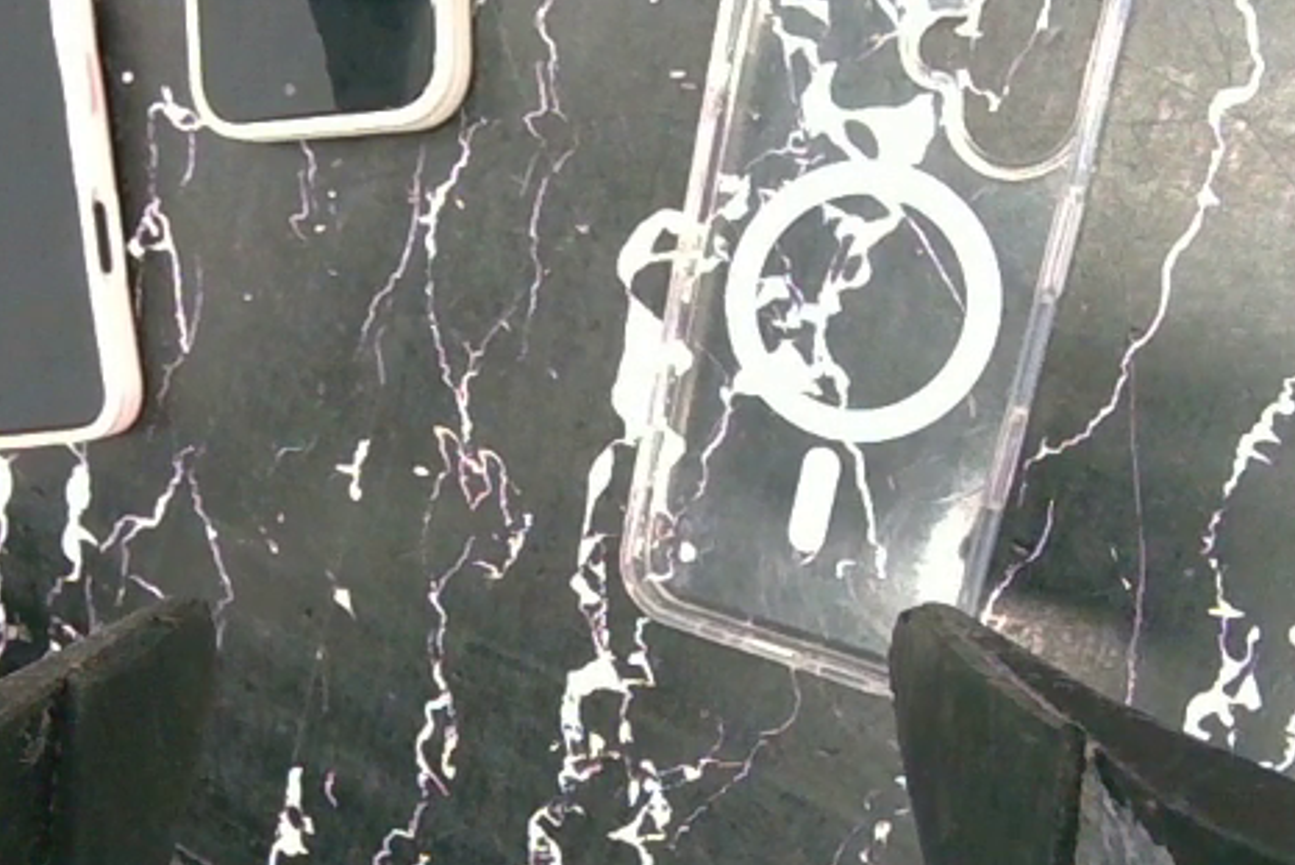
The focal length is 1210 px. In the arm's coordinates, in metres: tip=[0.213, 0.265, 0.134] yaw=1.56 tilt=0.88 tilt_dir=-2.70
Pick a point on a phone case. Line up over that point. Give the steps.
Phone case: pixel (873, 235)
Spot straight below the gripper: (826, 513)
Offset right in the image ~ 0.008 m
Offset up in the image ~ 0.058 m
Image right, in the arm's axes = (cos(yaw), sin(yaw)) = (cos(1.56), sin(1.56)) = (0.011, 1.000)
Image up, in the arm's axes = (-sin(yaw), cos(yaw)) = (-1.000, 0.011)
Move = offset right * image right + offset up * image up = 0.008 * (0.011, 1.000) + 0.058 * (-1.000, 0.011) = (-0.058, 0.009) m
Goal = tip + move = (0.213, 0.265) + (-0.058, 0.009) = (0.155, 0.274) m
Length of the move = sqrt((-0.058)**2 + 0.009**2) = 0.059 m
Lined up before the move (within 0.02 m)? 0.059 >= 0.02, so no
